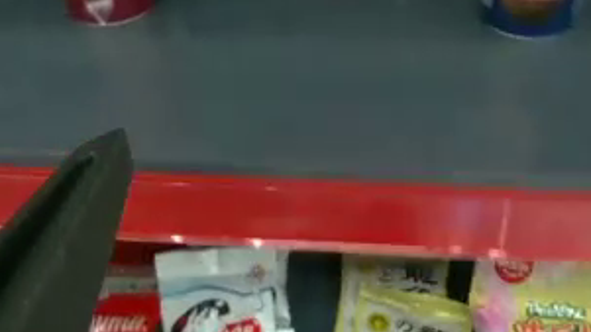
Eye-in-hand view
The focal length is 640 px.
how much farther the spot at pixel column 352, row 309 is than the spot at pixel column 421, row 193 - 42.1 centimeters
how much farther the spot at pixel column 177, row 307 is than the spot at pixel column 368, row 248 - 38.2 centimeters
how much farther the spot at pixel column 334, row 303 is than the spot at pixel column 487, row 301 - 18.6 centimeters
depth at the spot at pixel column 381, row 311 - 74.5 centimeters
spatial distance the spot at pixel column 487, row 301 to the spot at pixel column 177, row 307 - 34.3 centimeters
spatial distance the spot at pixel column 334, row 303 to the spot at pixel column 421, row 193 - 47.9 centimeters
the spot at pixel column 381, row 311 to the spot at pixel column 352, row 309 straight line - 3.7 centimeters
